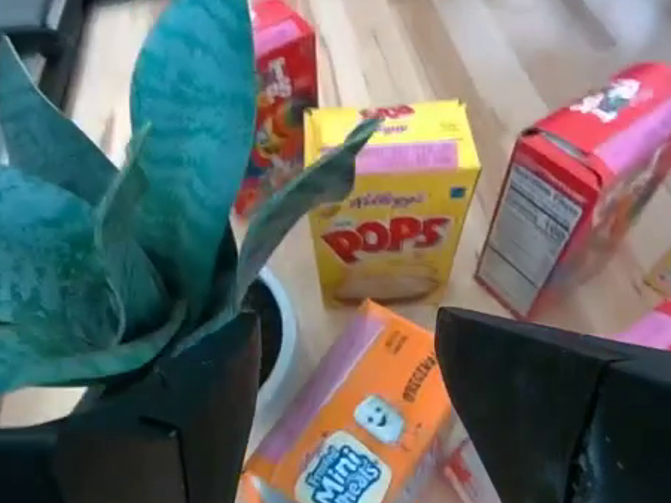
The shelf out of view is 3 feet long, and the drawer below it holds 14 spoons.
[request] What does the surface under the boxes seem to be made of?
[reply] Wood, or something with a wood-look finish
[request] Figure out the three-component gripper-frame offset to the orange box at (357, 421).
[reply] 8 mm to the right, then 48 mm down, then 28 mm forward
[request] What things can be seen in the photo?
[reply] Small cereal boxes, a potted plant, a wooden surface and black gripper fingers
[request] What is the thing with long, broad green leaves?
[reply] It is a plant in a pot.
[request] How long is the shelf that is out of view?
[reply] The shelf is 3 feet long.
